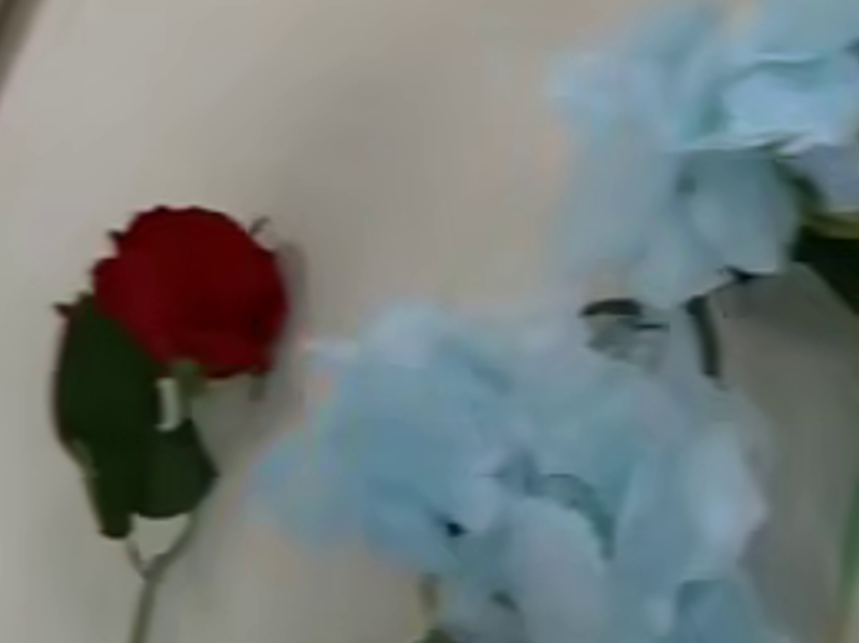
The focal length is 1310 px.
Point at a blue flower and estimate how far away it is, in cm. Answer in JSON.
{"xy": [655, 187], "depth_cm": 27.2}
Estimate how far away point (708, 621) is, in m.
0.323
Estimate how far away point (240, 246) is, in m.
0.501
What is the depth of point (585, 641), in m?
0.298
